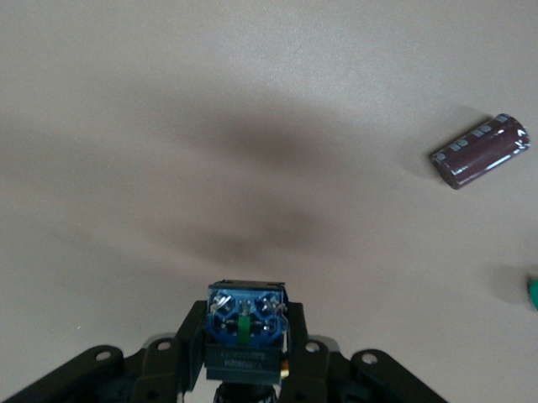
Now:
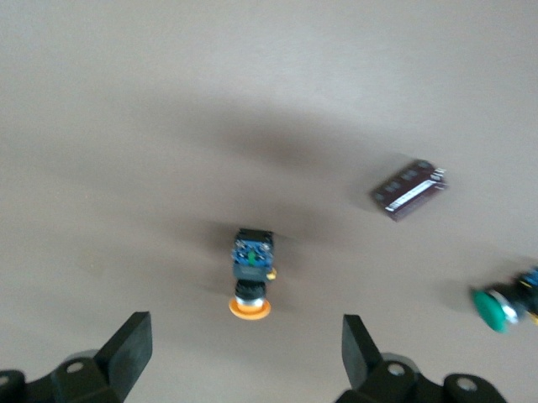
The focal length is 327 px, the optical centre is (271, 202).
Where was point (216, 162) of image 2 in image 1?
[241, 102]
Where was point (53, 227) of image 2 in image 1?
[34, 173]
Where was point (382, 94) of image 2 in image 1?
[457, 28]
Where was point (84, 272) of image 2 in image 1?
[70, 230]
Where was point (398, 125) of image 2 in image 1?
[471, 70]
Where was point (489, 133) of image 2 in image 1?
out of view
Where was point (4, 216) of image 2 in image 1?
out of view
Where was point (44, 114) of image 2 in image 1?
[28, 25]
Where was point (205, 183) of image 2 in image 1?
[225, 128]
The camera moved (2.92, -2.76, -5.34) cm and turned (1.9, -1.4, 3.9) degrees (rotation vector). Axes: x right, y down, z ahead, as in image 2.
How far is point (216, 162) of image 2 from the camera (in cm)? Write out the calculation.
Match in image 1: (241, 102)
Lens distortion: small
Corrected for the turn = (241, 102) rotated by (-1.9, 1.4, -3.9) degrees = (243, 116)
Shift in y = 116 - 162 = -46 px
Pixels from centre = 116 - 202 = -86 px
Depth = (focal length × move down - pixels from centre × move ahead) / shift = (327 × (-2.76) - (-86) × (-5.34)) / (-46) = (-902.52 - 459.24) / (-46) = -1361.76 / (-46) = 29.6 cm
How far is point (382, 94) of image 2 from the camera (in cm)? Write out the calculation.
Match in image 1: (457, 28)
Lens distortion: small
Corrected for the turn = (457, 28) rotated by (-1.9, 1.4, -3.9) degrees = (452, 27)
Shift in x = 452 - 382 = 70 px
Pixels from centre = 452 - 271 = 181 px
Depth = (focal length × move right - pixels from centre × move ahead) / shift = (327 × 2.92 - 181 × (-5.34)) / 70 = (954.84 - (-966.54)) / 70 = 1921.38 / 70 = 27.4 cm
